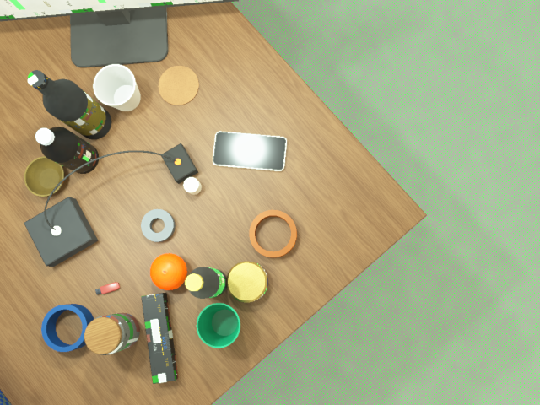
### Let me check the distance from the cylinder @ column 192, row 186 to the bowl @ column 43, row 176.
0.34 meters.

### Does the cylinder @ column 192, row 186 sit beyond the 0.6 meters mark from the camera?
Yes.

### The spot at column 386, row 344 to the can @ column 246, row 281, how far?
0.98 meters.

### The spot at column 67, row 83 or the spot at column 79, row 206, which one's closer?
The spot at column 67, row 83.

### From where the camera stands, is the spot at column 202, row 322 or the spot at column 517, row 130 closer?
The spot at column 202, row 322.

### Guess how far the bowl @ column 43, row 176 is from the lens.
1.37 meters.

